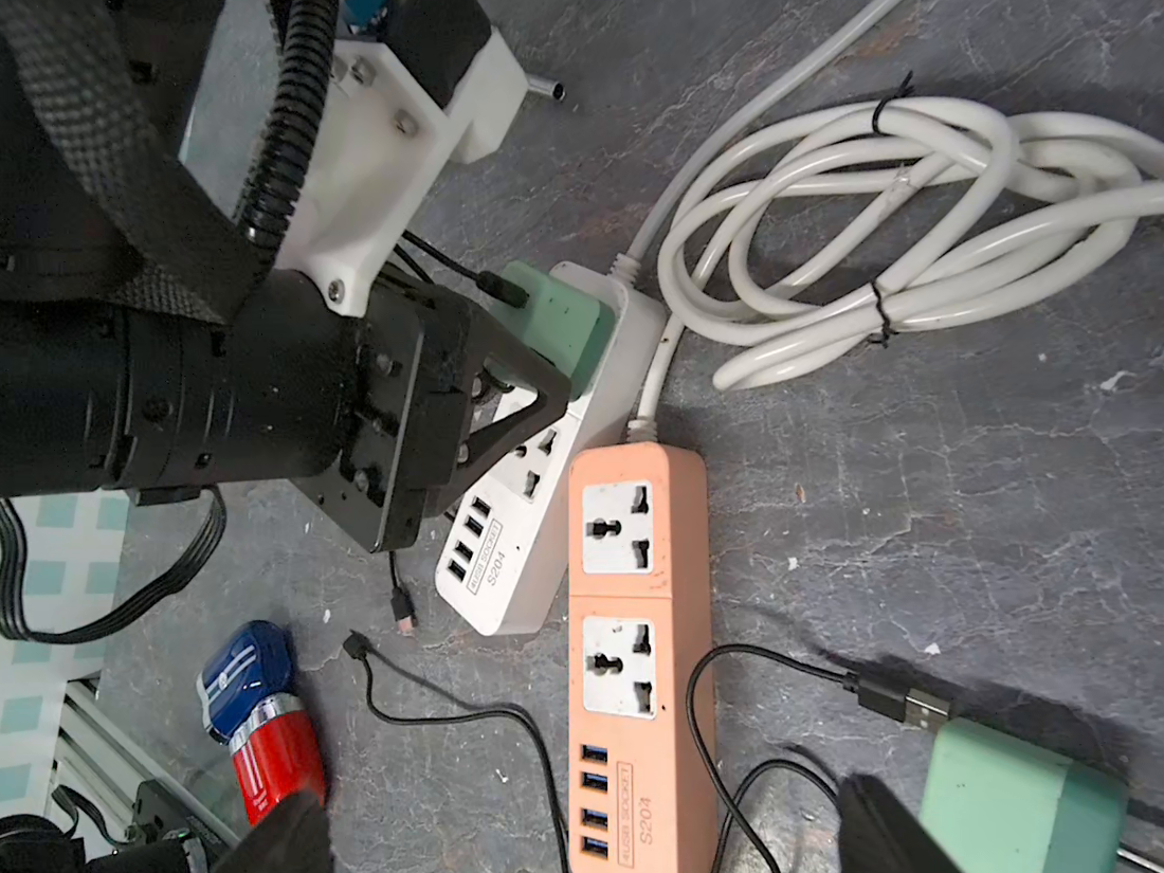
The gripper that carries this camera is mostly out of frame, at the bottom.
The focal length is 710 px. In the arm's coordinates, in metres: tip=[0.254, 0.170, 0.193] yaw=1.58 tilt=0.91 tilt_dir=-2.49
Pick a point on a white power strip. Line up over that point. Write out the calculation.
White power strip: pixel (502, 561)
Spot straight below the gripper: (578, 852)
Offset right in the image ≈ -0.160 m
Offset up in the image ≈ 0.051 m
Image right, in the arm's axes = (cos(yaw), sin(yaw)) = (cos(1.58), sin(1.58)) = (-0.009, 1.000)
Image up, in the arm's axes = (-sin(yaw), cos(yaw)) = (-1.000, -0.009)
Move = offset right × image right + offset up × image up = -0.160 × (-0.009, 1.000) + 0.051 × (-1.000, -0.009) = (-0.050, -0.160) m
Target = tip + move = (0.254, 0.170) + (-0.050, -0.160) = (0.204, 0.010) m
Distance to move = √((-0.050)² + (-0.160)²) = 0.168 m
Lined up before the move (within 0.02 m)? 0.168 ≥ 0.02, so no
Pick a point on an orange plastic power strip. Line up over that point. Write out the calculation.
Orange plastic power strip: pixel (642, 803)
Spot straight below the gripper: (578, 852)
Offset right in the image ≈ -0.089 m (measured in the arm's xy plane; from this camera angle, the point appears right of the landing spot)
Offset up in the image ≈ -0.033 m (measured in the arm's xy plane; from this camera angle, the point appears above the landing spot)
Image right, in the arm's axes = (cos(yaw), sin(yaw)) = (cos(1.58), sin(1.58)) = (-0.009, 1.000)
Image up, in the arm's axes = (-sin(yaw), cos(yaw)) = (-1.000, -0.009)
Move = offset right × image right + offset up × image up = -0.089 × (-0.009, 1.000) + (-0.033) × (-1.000, -0.009) = (0.034, -0.089) m
Target = tip + move = (0.254, 0.170) + (0.034, -0.089) = (0.288, 0.081) m
Distance to move = √(0.034² + (-0.089)²) = 0.095 m
Lined up before the move (within 0.02 m)? 0.095 ≥ 0.02, so no
